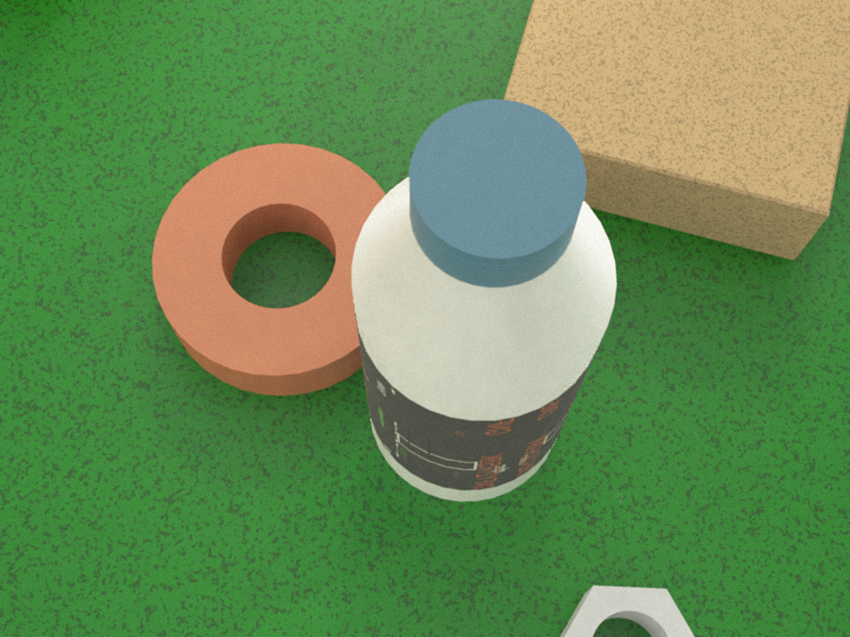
**What's the camera depth reading for the bottle @ (480, 300)? Say it as you would aloud.**
twenty-one centimetres

**The spot at (741, 461) and the spot at (457, 185): distance? Say it as you would aloud.**
seventeen centimetres

**Is the spot at (457, 185) at a shallower depth than the spot at (626, 168)?**
yes

**Is the spot at (378, 444) or the spot at (428, 381) the nearer one?**
the spot at (428, 381)

